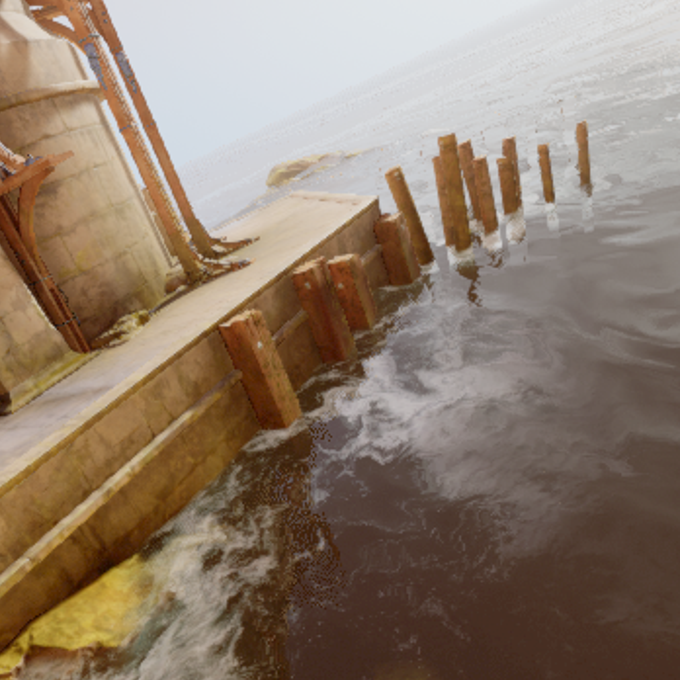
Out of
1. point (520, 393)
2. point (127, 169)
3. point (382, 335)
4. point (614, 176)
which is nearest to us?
point (520, 393)

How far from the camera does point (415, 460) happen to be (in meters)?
7.89

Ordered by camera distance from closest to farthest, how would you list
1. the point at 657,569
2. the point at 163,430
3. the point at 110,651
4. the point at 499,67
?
the point at 110,651 < the point at 657,569 < the point at 163,430 < the point at 499,67

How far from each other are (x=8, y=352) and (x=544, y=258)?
992 centimetres

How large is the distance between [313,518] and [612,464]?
3223 mm

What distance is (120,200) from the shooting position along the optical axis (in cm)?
993

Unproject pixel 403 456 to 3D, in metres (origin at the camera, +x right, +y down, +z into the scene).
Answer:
(0.76, 1.53, 8.06)

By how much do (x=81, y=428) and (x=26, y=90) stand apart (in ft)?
17.4

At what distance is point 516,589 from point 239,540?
113 inches

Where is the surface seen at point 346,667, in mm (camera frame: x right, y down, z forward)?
(56, 2846, 5125)

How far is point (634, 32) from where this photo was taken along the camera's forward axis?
156ft

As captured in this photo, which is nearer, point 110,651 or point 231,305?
point 110,651

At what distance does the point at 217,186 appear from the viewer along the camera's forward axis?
264 ft

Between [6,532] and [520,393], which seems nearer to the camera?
[6,532]

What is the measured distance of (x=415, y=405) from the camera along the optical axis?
364 inches

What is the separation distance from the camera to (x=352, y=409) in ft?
31.1

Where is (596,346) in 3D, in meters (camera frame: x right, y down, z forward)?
(3.35, 0.19, 9.13)

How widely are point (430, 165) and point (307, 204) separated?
54.4 feet

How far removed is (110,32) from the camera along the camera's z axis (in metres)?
10.6

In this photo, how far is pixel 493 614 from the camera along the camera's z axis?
5.26 metres

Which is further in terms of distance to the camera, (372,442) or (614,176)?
(614,176)

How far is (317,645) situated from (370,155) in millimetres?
32644

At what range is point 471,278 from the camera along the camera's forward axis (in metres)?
12.2
